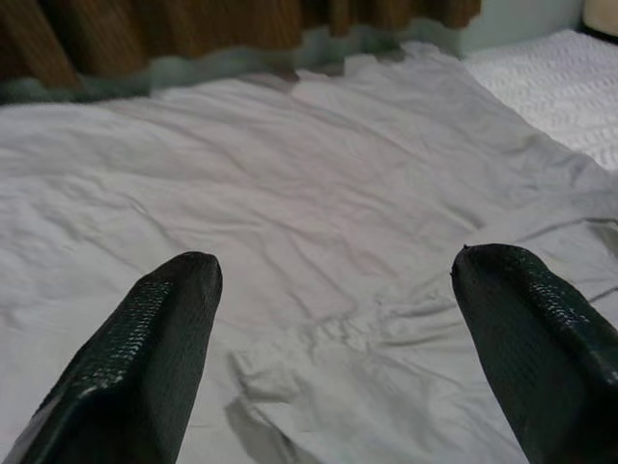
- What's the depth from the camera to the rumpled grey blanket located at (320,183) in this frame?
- Estimated at 62.2 centimetres.
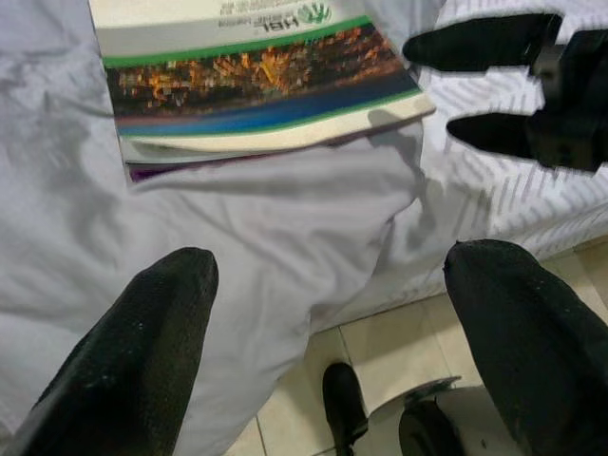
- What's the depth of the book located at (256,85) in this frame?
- Estimated at 25.9 centimetres.
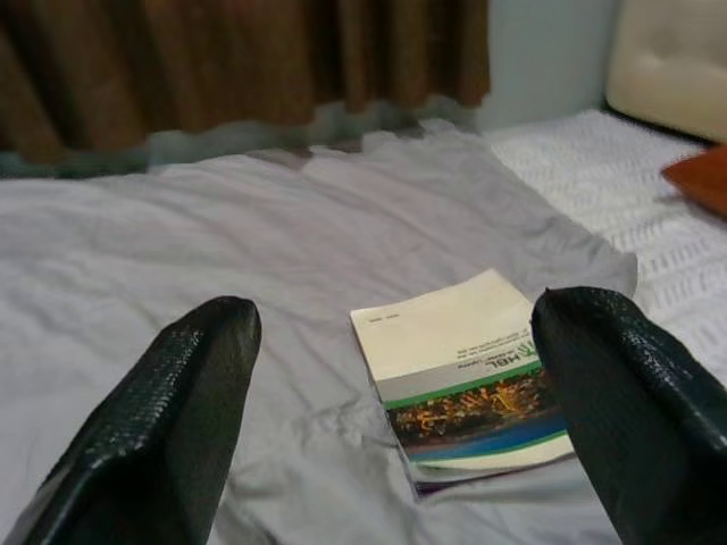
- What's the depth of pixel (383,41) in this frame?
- Estimated at 96.1 centimetres.
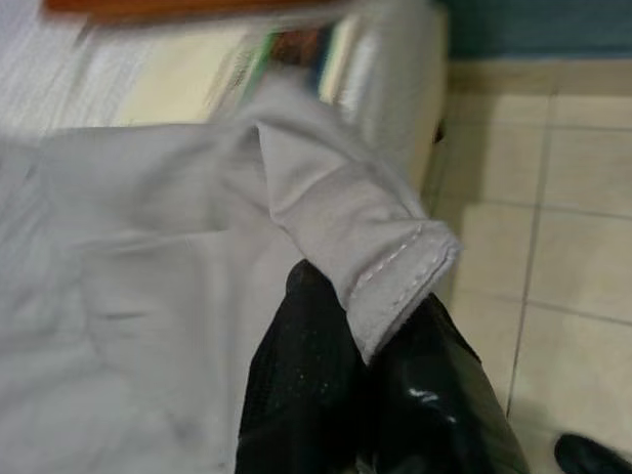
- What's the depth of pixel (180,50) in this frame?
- Estimated at 57.2 centimetres.
